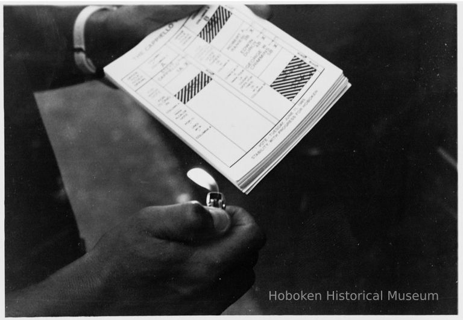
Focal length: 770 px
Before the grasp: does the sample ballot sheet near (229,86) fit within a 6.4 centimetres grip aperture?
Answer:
no
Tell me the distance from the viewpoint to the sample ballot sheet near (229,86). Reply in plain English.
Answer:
The sample ballot sheet near (229,86) is at a depth of 67.2 centimetres.
